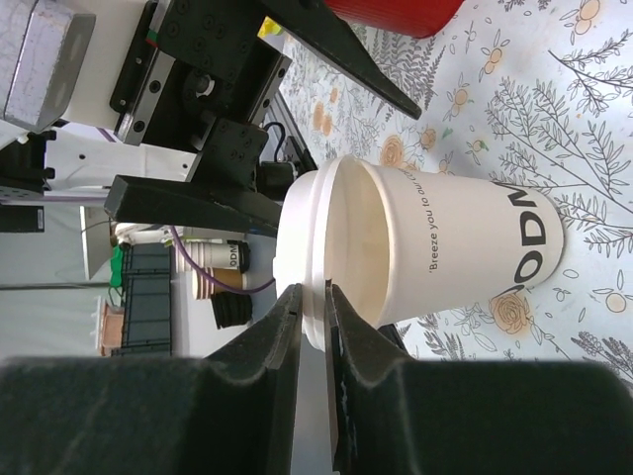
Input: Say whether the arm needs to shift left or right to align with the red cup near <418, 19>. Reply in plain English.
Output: Aligning the TCP with the red cup near <418, 19> requires a shift to the right.
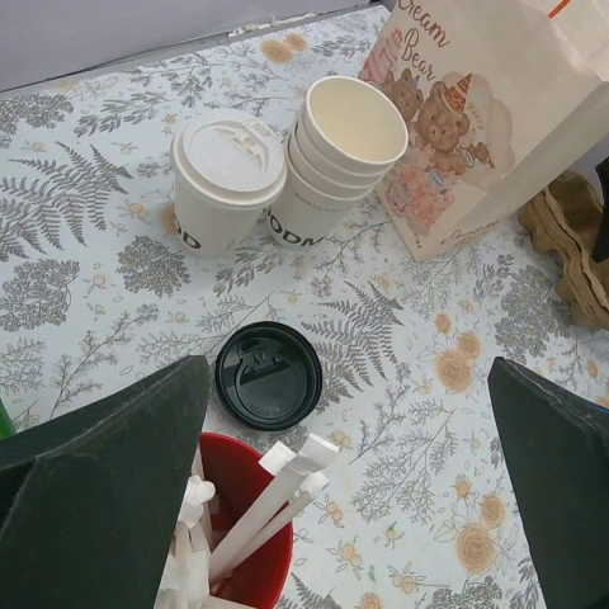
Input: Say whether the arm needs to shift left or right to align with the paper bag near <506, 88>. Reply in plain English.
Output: Aligning the TCP with the paper bag near <506, 88> requires a shift to the right.
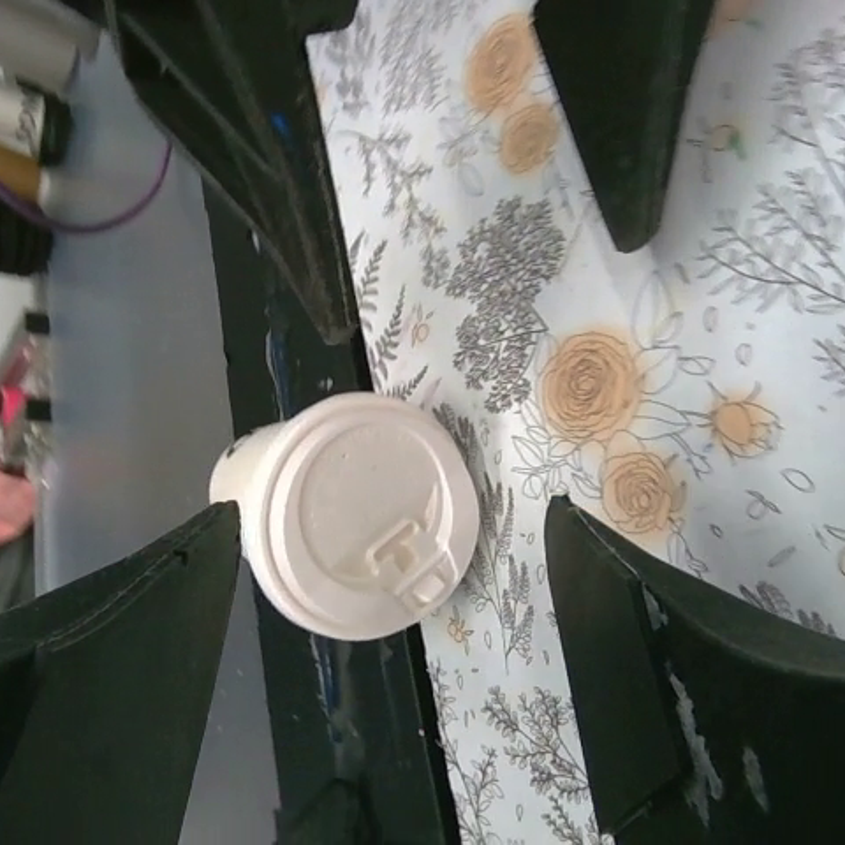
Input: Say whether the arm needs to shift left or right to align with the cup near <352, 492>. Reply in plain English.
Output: Aligning the TCP with the cup near <352, 492> requires a shift to the left.
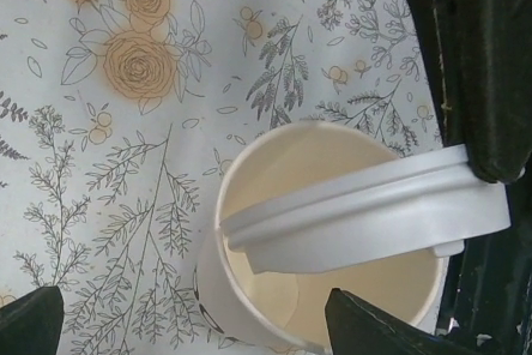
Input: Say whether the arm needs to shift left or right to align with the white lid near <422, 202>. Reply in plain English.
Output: Aligning the TCP with the white lid near <422, 202> requires a shift to the right.
